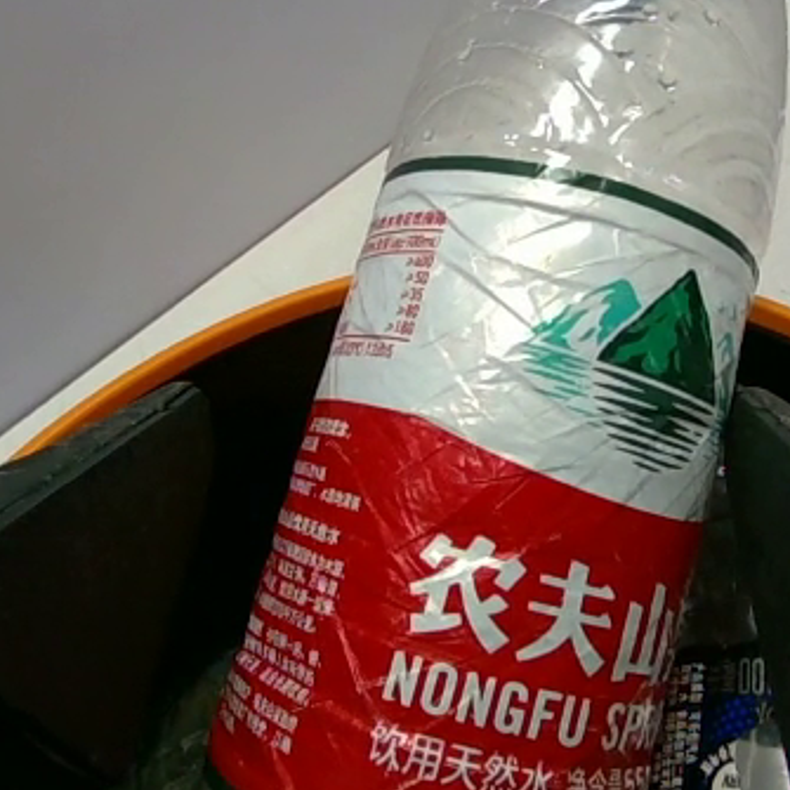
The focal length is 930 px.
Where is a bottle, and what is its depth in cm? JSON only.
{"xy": [449, 677], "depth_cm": 11.0}
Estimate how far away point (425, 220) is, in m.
0.132
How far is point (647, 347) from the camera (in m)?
0.123
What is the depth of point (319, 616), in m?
0.116
